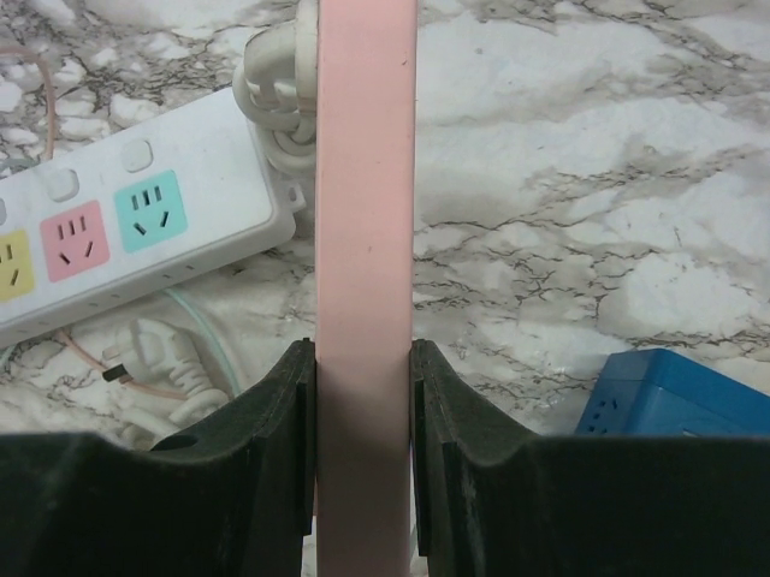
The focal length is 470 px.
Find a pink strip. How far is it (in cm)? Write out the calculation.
Position in the image: (365, 197)
Edges: (317, 287), (410, 289)
Size in the image = sqrt((410 - 317)**2 + (289 - 287)**2) = 93 px
Physical size ~ 2.5 cm
Distance = focal length * physical size / size in the image = 470 * 2.5 / 93 = 12.6 cm
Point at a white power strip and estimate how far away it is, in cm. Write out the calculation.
Position in the image: (129, 215)
Edges: (102, 140), (159, 289)
Size in the image = sqrt((159 - 102)**2 + (289 - 140)**2) = 160 px
Physical size ~ 8.2 cm
Distance = focal length * physical size / size in the image = 470 * 8.2 / 160 = 24.1 cm
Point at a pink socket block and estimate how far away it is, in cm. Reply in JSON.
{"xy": [73, 235], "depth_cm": 23.5}
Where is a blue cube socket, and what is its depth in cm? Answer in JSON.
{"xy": [651, 393], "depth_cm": 18.6}
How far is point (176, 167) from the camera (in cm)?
23.4
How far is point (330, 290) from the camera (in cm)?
12.6
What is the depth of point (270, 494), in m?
0.082
